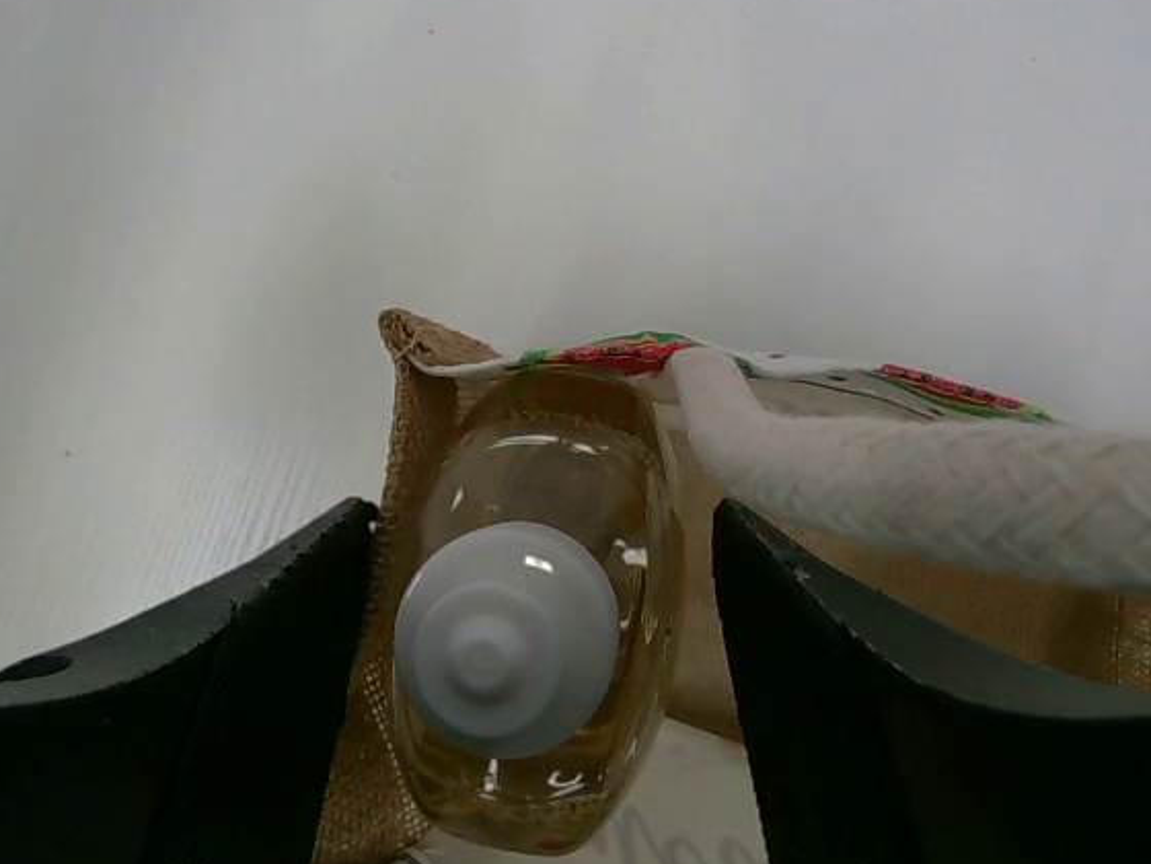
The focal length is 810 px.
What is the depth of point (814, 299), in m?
0.291
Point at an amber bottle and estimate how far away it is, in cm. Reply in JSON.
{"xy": [529, 727], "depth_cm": 10.4}
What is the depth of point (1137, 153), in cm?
28.8
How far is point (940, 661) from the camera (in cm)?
7.9
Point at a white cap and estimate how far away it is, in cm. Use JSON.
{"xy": [506, 638], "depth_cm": 10.0}
